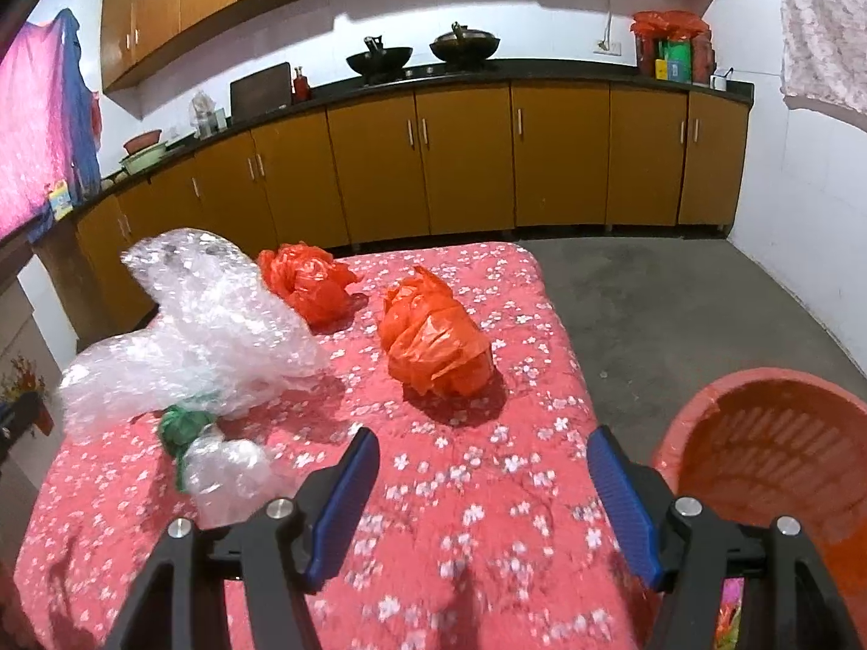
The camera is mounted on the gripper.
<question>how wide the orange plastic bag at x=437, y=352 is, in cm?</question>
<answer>6.2 centimeters</answer>
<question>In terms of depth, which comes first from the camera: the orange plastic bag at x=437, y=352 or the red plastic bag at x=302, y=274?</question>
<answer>The orange plastic bag</answer>
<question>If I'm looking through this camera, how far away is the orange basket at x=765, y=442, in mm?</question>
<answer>260 millimeters</answer>
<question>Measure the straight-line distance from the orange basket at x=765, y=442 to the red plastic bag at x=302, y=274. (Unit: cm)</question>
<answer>44.5 centimeters</answer>
